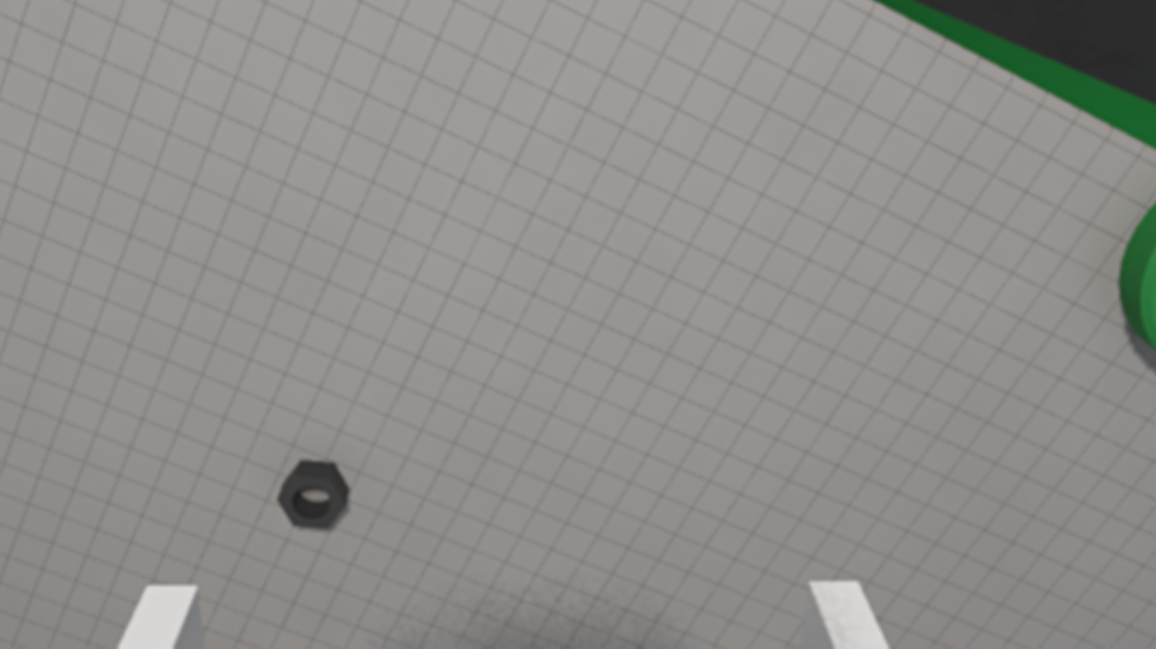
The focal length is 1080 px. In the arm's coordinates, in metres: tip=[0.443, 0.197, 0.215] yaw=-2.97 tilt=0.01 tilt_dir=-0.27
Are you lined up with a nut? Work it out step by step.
Nut: at (306, 507)
Spot straight below the gripper: (513, 115)
Offset right in the picture ≈ -0.090 m
Offset up in the picture ≈ -0.175 m
Picture right, in the arm's axes = (cos(yaw), sin(yaw)) = (cos(-2.97), sin(-2.97)) = (-0.985, -0.171)
Picture up, in the arm's axes = (-sin(yaw), cos(yaw)) = (0.171, -0.985)
Move = offset right × picture right + offset up × picture up = -0.090 × (-0.985, -0.171) + (-0.175) × (0.171, -0.985) = (0.059, 0.188) m
Goal = tip + move = (0.443, 0.197) + (0.059, 0.188) = (0.502, 0.385) m
Distance to move = √(0.059² + 0.188²) = 0.197 m
Lined up (within 0.02 m)? 0.197 ≥ 0.02, so no
